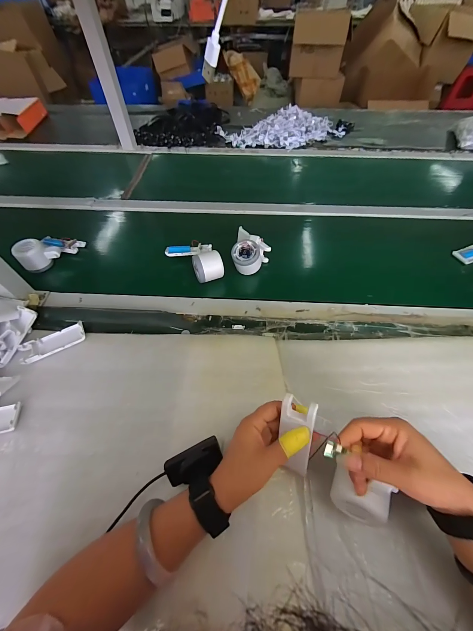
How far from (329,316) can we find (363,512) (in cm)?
30.2

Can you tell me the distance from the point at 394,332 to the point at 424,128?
3.364ft

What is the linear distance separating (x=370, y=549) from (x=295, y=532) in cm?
8.7

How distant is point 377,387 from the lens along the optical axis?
409 millimetres

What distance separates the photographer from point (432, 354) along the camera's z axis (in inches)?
17.23

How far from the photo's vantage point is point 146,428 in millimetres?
372

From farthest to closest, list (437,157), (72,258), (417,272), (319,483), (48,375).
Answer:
(437,157)
(417,272)
(72,258)
(48,375)
(319,483)

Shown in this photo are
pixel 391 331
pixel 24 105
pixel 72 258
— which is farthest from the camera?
pixel 24 105

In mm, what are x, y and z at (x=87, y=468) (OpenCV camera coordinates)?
(-205, 209, 345)

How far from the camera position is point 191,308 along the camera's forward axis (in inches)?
19.69

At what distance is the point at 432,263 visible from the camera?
2.112 feet

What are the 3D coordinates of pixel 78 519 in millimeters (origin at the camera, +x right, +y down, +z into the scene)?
(-194, 251, 311)

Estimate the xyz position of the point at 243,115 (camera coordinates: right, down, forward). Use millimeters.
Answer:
(28, -846, 1068)

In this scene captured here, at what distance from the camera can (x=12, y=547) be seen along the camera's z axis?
0.998 feet

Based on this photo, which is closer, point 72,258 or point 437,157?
point 72,258

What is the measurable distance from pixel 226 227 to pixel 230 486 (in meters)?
0.743

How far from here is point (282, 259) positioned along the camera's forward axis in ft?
2.706

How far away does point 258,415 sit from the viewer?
300 mm

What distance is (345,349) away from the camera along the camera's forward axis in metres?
0.446

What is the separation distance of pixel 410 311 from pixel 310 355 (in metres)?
0.229

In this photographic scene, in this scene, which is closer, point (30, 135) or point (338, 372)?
point (338, 372)

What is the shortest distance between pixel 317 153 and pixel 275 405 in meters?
0.916

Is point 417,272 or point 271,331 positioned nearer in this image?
point 271,331
